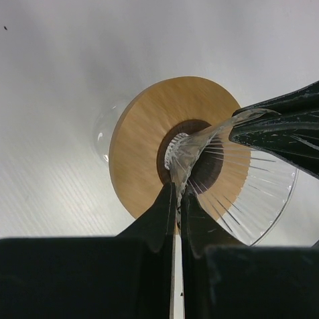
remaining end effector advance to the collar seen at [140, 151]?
3.2 centimetres from the fingertips.
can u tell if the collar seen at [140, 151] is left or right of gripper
Left, judging by the image.
